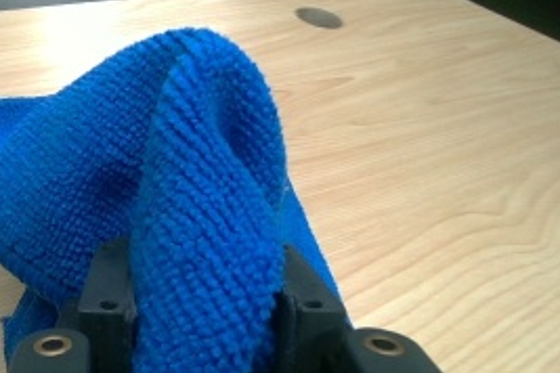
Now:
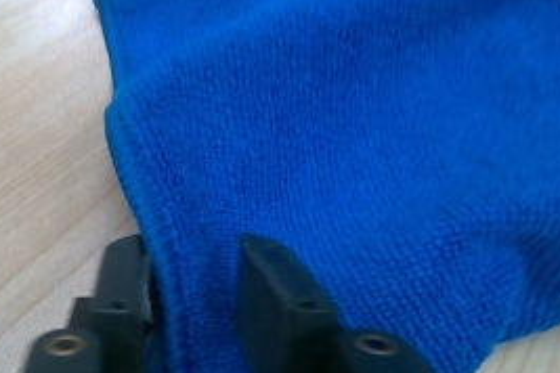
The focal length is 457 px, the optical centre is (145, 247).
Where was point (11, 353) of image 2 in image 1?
hidden
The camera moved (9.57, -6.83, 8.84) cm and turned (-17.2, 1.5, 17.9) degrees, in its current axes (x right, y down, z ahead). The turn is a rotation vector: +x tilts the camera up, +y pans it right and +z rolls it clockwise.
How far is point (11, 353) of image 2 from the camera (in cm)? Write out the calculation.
In image 1: hidden, so can't triangulate
Estimated depth ~ 11.7 cm
